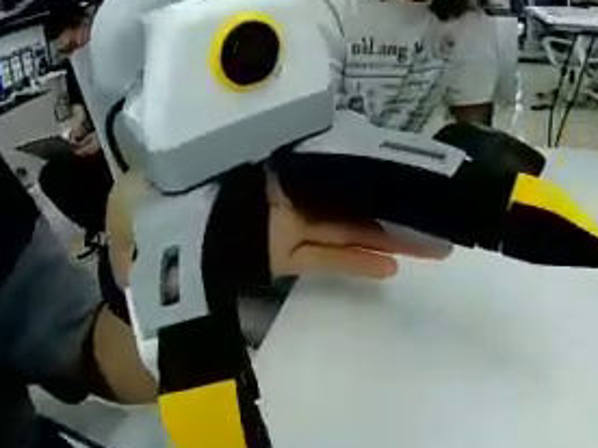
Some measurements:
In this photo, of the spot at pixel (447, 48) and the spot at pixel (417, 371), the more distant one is the spot at pixel (447, 48).
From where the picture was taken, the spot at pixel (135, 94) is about 164 mm away.
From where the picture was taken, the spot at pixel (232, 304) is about 137 mm away.
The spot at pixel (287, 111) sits 165 mm from the camera.
